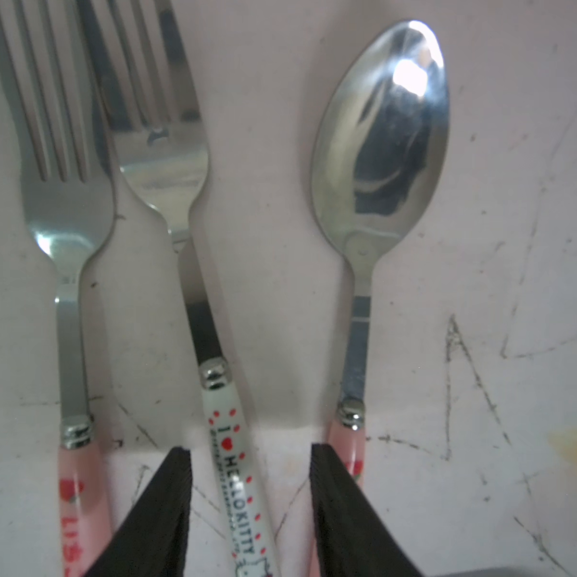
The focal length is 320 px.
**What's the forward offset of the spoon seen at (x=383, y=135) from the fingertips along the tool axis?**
3 centimeters.

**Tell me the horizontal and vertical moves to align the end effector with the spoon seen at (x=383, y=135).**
3 centimeters to the right; 8 centimeters up.

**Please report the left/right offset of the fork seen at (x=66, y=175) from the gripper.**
5 centimeters to the left.

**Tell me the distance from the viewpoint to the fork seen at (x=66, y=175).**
8 centimeters.

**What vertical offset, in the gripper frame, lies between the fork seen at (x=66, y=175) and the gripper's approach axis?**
7 centimeters up.

